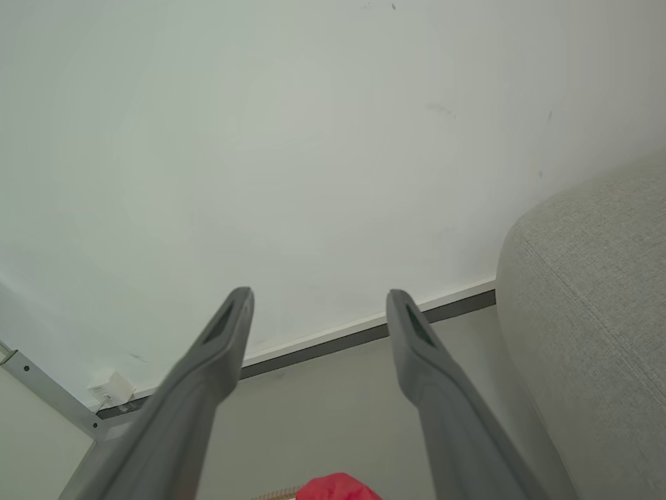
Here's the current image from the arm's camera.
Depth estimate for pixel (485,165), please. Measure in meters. around 0.609 m
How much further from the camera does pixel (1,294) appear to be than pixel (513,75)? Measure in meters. around 0.264 m
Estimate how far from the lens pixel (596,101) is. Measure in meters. around 0.551 m
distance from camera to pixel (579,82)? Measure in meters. around 0.540 m
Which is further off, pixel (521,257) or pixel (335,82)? pixel (335,82)
